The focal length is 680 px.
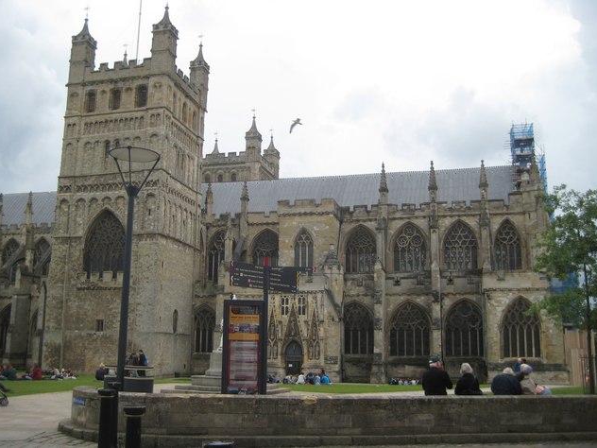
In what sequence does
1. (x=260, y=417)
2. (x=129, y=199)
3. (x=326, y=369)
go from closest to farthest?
(x=260, y=417) < (x=129, y=199) < (x=326, y=369)

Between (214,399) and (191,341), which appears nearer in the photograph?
(214,399)

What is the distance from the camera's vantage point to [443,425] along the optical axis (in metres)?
14.0

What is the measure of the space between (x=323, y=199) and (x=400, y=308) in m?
9.13

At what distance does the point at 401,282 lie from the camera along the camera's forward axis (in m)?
43.4

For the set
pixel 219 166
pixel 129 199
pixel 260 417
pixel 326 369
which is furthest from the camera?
pixel 219 166

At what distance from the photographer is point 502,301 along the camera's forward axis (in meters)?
39.5

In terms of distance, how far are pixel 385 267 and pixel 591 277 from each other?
65.3ft

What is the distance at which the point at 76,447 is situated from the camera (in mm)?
13125

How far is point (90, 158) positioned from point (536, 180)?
96.4 ft

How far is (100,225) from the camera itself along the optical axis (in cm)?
4506

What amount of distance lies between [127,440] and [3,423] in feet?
23.2

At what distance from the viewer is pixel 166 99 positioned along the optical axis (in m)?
45.3

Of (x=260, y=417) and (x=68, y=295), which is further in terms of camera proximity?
(x=68, y=295)

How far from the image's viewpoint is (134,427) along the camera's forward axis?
1040cm

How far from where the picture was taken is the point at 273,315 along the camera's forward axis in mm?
40687

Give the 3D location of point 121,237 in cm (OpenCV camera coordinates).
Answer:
(-1151, 89, 4437)

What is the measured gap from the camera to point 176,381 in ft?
122

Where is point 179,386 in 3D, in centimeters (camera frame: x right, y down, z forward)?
(-431, 589, 2481)

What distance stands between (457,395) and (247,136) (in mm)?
56257

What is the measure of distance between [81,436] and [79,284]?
103 feet

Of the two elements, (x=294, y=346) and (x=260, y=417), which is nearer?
(x=260, y=417)

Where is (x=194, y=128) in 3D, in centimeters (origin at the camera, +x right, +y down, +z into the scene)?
(-768, -705, 5022)
